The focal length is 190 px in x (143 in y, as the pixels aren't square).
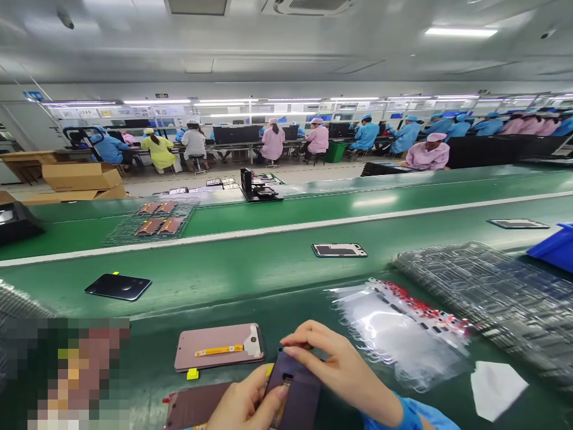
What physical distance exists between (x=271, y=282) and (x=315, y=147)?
16.188 ft

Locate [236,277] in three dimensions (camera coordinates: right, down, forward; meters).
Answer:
(-0.143, 0.239, 0.517)

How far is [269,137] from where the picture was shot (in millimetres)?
3921

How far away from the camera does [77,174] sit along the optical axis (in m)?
1.44

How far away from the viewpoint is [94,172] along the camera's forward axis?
1.49 meters

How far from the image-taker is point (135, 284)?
1.442 ft

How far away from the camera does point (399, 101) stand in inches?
201.89

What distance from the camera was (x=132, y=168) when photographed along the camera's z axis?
13.210ft

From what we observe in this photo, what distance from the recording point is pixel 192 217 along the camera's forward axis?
0.79 meters

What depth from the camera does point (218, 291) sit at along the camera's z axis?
0.46 meters

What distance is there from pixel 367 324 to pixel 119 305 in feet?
1.88

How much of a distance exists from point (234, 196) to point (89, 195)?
5.224ft

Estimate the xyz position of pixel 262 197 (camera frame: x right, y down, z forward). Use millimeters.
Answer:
(-135, -128, 1049)

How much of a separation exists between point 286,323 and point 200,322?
0.19m

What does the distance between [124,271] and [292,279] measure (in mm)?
505

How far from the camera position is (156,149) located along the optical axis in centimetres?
324.8

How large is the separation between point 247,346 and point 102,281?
1.508 feet

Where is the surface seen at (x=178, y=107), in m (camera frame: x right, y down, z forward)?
(-2.031, -2.721, 3.236)
